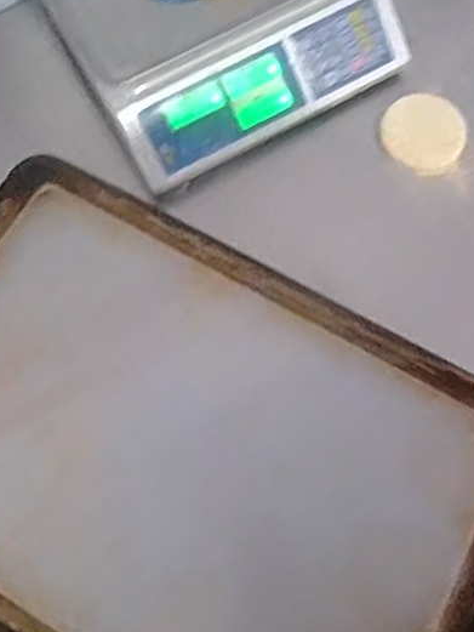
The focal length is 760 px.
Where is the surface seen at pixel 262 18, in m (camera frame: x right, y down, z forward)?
(0.028, -0.326, 0.804)

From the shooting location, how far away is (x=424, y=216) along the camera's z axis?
85.3 centimetres

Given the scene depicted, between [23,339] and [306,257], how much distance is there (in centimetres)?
33.1

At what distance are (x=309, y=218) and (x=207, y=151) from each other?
5.84 inches

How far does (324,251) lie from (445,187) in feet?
0.509

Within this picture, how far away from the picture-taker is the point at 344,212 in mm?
871

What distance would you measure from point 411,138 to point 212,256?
0.848ft

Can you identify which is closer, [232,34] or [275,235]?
[232,34]

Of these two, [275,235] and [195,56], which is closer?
[195,56]

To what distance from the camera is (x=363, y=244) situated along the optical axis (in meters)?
0.875

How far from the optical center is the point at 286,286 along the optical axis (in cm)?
78.6

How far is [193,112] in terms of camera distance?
0.796m

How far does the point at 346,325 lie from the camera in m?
0.776

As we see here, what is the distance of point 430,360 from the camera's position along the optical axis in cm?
74.5

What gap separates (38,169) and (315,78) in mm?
320

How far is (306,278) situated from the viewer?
88.7 cm

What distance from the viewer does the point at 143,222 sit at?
83.1 centimetres

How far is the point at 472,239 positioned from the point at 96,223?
0.422 m

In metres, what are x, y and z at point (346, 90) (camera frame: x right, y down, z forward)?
(0.124, -0.256, 0.835)

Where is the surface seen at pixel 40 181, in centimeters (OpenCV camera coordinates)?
(-21.1, -14.6, 80.8)
